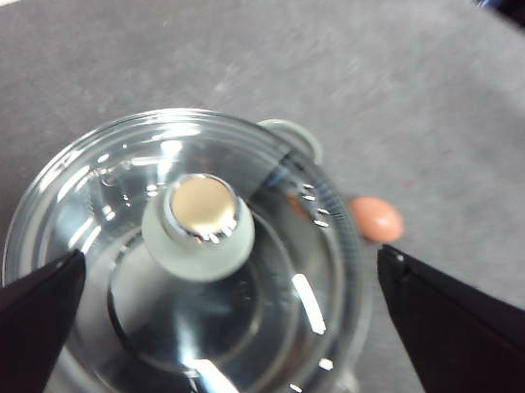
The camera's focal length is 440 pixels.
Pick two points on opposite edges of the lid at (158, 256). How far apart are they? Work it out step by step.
Actual span ≈ 24.1 cm
Edges: (5, 256), (361, 256)
Span in the image = 361 − 5 = 356 px
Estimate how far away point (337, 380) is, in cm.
27.6
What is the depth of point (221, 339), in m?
0.379
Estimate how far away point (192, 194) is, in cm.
26.4
